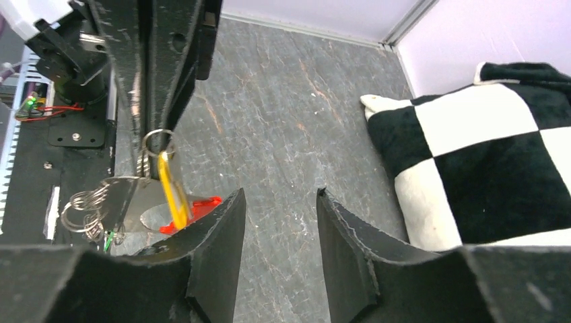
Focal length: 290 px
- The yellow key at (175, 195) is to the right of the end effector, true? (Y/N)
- N
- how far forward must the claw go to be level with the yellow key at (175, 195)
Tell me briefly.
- The yellow key at (175, 195): 1.0 centimeters.
